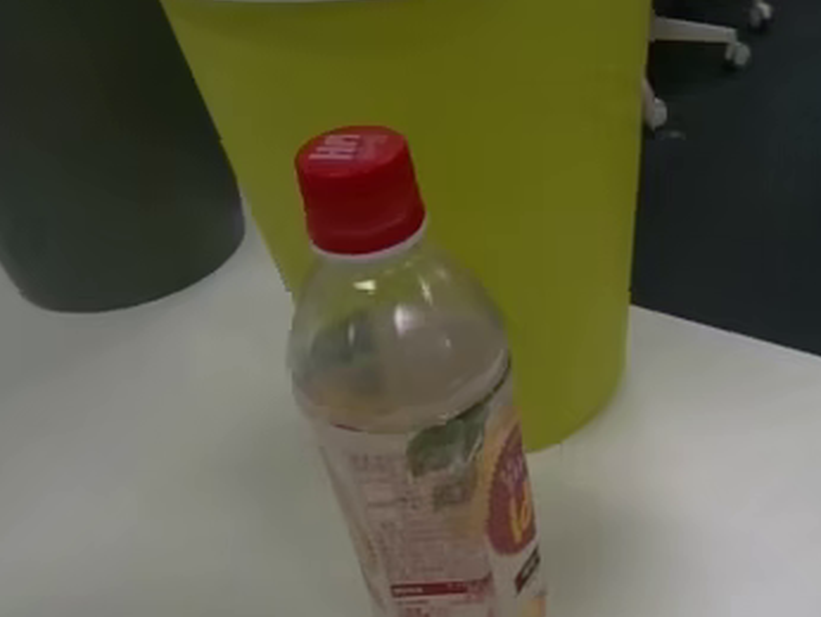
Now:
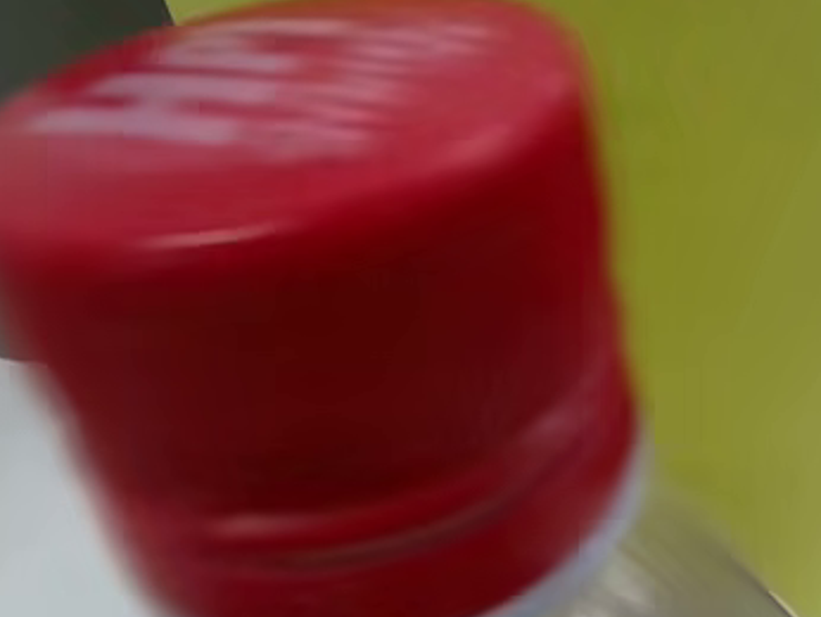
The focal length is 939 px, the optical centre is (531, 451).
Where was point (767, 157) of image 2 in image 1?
[468, 153]
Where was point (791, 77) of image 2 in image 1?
[469, 121]
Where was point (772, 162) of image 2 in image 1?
[471, 155]
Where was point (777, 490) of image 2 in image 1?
[521, 316]
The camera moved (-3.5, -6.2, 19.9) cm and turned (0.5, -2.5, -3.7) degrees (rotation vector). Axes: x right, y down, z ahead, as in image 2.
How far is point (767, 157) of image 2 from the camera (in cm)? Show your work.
Match in image 1: (468, 153)
Lens distortion: small
Corrected for the turn = (468, 153) rotated by (-0.5, 2.5, 3.7) degrees = (528, 160)
Shift in x = 528 - 767 = -239 px
Pixels from centre = 528 - 531 = -3 px
Depth = (focal length * move right - pixels from centre * move ahead) / shift = (939 * (-3.5) - (-3) * 19.9) / (-239) = (-3286.5 - (-59.7)) / (-239) = -3226.8 / (-239) = 13.5 cm
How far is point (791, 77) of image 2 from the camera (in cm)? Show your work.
Match in image 1: (469, 121)
Lens distortion: small
Corrected for the turn = (469, 121) rotated by (-0.5, 2.5, 3.7) degrees = (531, 129)
Shift in x = 531 - 791 = -260 px
Pixels from centre = 531 - 531 = 0 px
Depth = (focal length * move right - pixels from centre * move ahead) / shift = (939 * (-3.5) - 0 * 19.9) / (-260) = (-3286.5 - 0) / (-260) = -3286.5 / (-260) = 12.6 cm
